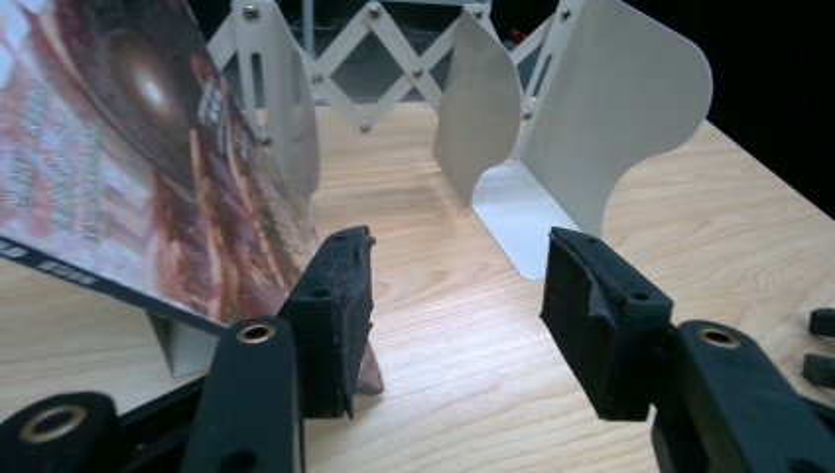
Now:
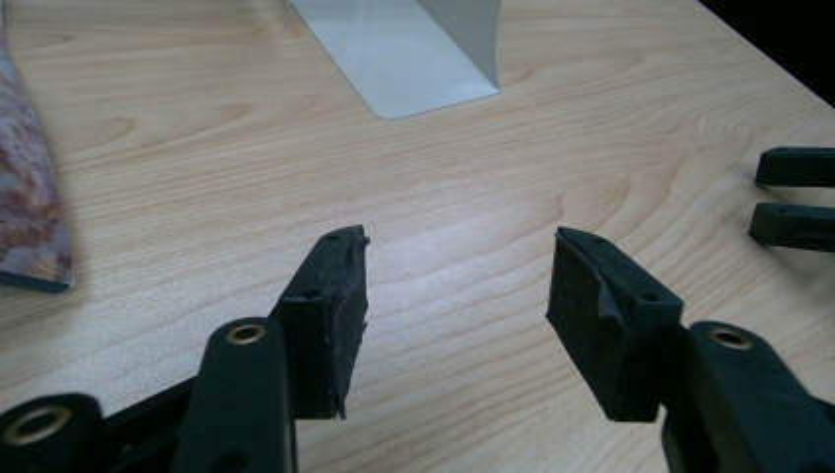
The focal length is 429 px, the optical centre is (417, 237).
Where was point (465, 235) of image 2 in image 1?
hidden
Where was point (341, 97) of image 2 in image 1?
[500, 264]
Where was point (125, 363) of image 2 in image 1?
[411, 438]
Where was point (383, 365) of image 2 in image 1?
[547, 453]
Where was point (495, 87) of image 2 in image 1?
hidden
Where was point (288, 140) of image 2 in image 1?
[473, 297]
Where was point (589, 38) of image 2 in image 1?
[667, 204]
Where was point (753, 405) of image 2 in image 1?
on the gripper
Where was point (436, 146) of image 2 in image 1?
hidden
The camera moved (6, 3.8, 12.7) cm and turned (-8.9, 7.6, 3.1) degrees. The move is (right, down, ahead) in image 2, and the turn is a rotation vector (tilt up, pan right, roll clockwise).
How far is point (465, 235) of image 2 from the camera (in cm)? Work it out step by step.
Same point in image 1: hidden, so can't triangulate
Estimated depth ≈ 19.5 cm
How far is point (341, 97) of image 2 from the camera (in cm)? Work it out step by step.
Same point in image 1: (500, 264)
Lens distortion: small
With the camera's turn undone = (500, 264) rotated by (8.9, -7.6, -3.1) degrees = (442, 194)
Shift in x = 442 − 341 = 101 px
Pixels from centre = 442 − 417 = 25 px
Depth = (focal length × move right − pixels from centre × move ahead) ÷ shift = (429 × 6 − 25 × 12.7) ÷ 101 = (2574 − 317.5) ÷ 101 = 2256.5 ÷ 101 = 22.3 cm
